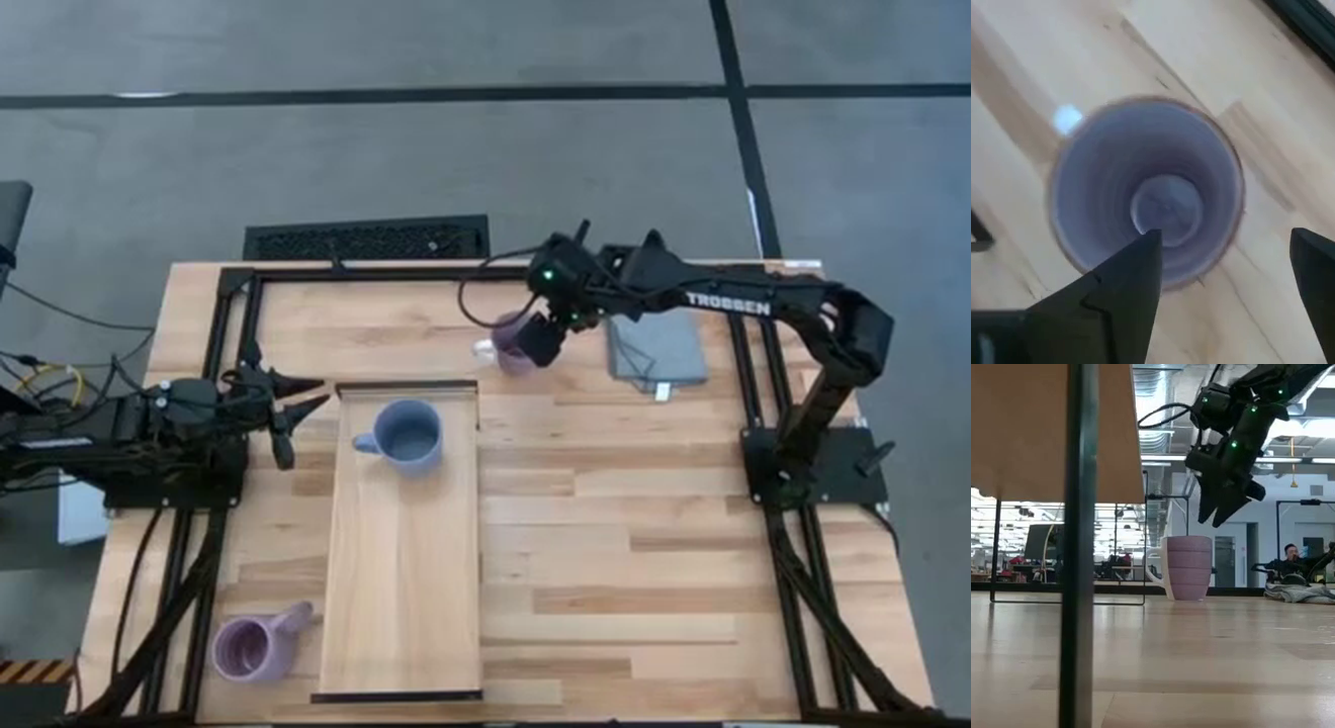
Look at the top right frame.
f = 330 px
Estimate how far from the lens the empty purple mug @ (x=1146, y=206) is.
24.0 centimeters.
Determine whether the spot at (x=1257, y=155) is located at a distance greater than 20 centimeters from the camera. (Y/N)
Y.
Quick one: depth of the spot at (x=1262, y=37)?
25.4 centimeters.
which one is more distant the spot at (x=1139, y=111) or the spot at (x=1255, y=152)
The spot at (x=1255, y=152).
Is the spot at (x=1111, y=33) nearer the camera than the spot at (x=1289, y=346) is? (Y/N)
N.
